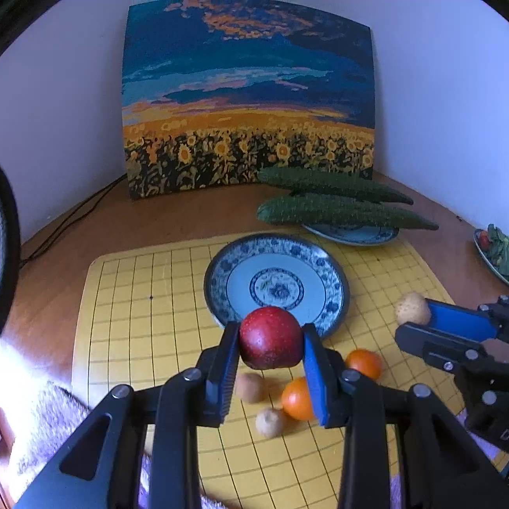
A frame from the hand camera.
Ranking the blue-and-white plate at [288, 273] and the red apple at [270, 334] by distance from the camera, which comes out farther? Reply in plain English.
The blue-and-white plate lies farther out.
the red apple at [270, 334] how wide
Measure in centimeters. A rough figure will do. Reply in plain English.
It's about 3 centimetres across.
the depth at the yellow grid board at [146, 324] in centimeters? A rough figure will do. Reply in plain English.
That's 21 centimetres.
